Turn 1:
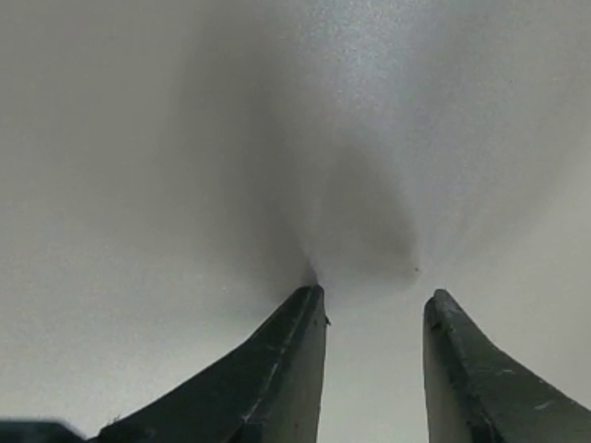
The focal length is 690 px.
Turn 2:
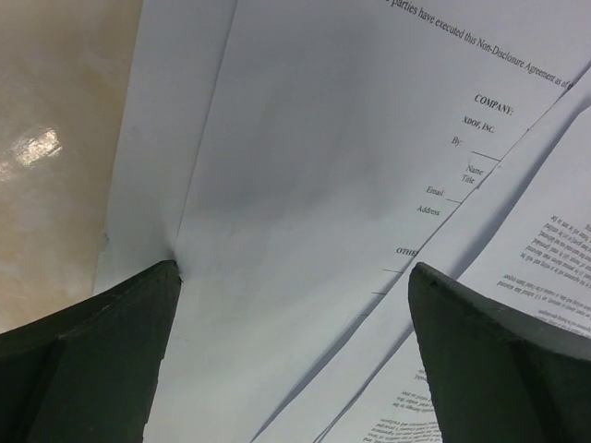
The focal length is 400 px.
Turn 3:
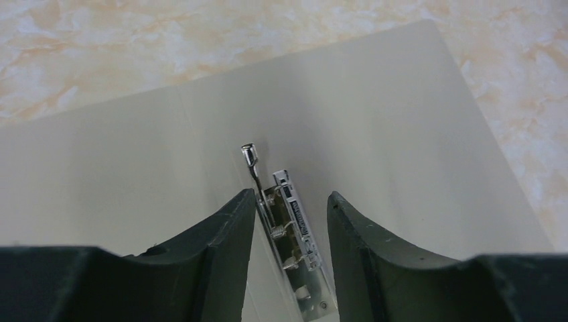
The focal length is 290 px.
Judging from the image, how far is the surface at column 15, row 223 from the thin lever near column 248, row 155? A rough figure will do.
16cm.

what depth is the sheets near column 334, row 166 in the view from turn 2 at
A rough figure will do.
15cm.

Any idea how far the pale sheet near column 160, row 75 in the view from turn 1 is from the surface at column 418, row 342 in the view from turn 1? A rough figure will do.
9cm.

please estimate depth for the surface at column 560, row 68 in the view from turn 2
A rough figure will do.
16cm.

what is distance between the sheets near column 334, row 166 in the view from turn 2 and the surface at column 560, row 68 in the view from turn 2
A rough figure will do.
10cm.

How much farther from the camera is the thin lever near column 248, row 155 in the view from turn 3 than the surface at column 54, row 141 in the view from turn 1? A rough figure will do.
10cm.

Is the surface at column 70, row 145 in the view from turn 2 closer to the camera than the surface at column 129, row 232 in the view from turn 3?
Yes.

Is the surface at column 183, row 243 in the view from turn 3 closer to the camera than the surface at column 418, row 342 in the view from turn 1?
Yes.

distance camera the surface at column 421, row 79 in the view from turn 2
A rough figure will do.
14cm.

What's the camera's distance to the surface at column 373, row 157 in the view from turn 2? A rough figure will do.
15cm.

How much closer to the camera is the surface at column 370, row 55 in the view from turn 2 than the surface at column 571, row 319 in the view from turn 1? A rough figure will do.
5cm.

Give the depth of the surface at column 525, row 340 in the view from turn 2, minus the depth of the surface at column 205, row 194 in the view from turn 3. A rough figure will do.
-13cm.

